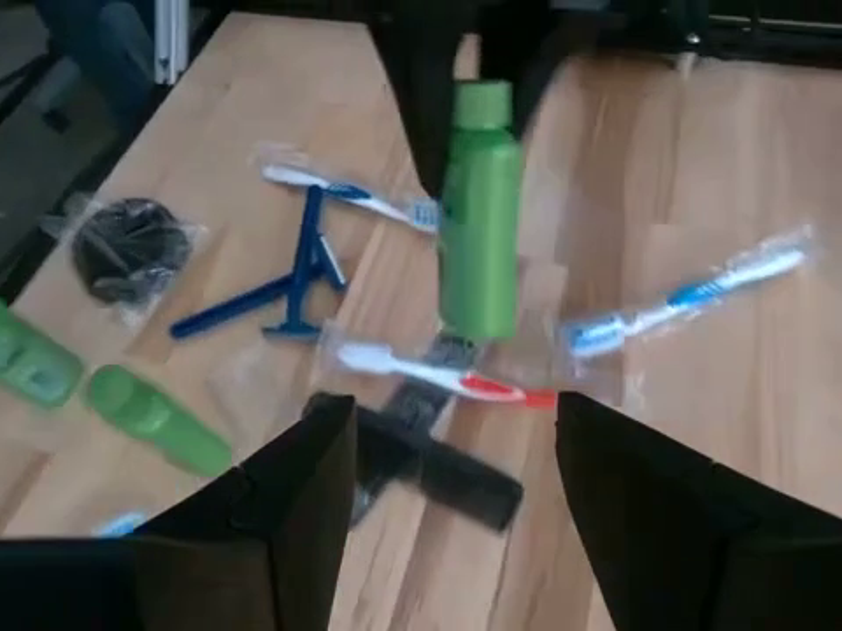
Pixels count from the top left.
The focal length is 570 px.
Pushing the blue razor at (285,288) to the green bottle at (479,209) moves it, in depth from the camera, closer
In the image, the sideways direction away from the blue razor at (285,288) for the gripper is right.
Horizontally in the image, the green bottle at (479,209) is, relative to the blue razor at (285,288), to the right.
